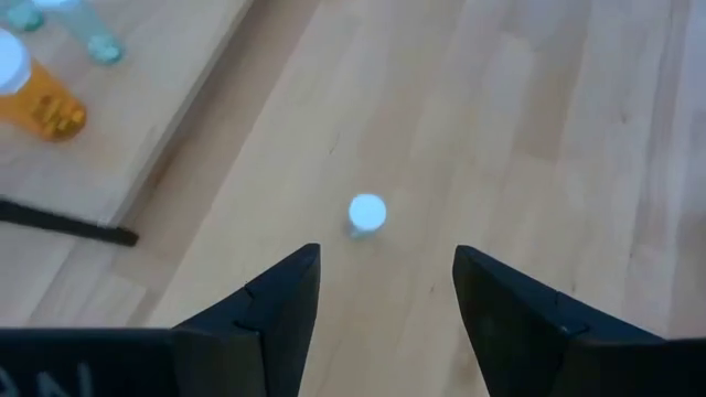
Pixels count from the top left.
Sideways, where's the bottle located at (x=40, y=106) compared to the fingertips (centimetres)? 21.2 centimetres to the left
Is the bottle located at (x=40, y=106) still farther away than 10 centimetres along the line the tool tip is pointing? (Y/N) Y
Tell me whether the jaws would still fall short of the white cap located at (x=366, y=210) once pushed 20 centimetres along their axis. (Y/N) N
